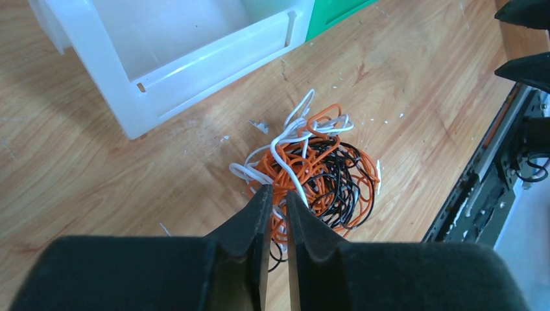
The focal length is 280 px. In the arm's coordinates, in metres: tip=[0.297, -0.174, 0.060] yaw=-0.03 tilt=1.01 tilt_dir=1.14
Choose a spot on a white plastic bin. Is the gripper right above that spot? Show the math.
White plastic bin: at (165, 50)
Going straight down, the gripper lands at: (239, 186)
Gap right in the picture: about -0.052 m
Gap up in the picture: about 0.080 m
Picture right, in the arm's axes = (cos(yaw), sin(yaw)) = (cos(-0.03), sin(-0.03)) = (1.000, -0.030)
Picture up, in the arm's axes = (-sin(yaw), cos(yaw)) = (0.030, 1.000)
Move = gap right * picture right + gap up * picture up = -0.052 * (1.000, -0.030) + 0.080 * (0.030, 1.000) = (-0.050, 0.082) m
New position = tip + move = (0.297, -0.174) + (-0.050, 0.082) = (0.247, -0.092) m
Length of the move = sqrt((-0.050)^2 + 0.082^2) = 0.096 m
Lined up (within 0.02 m)? 0.096 >= 0.02, so no
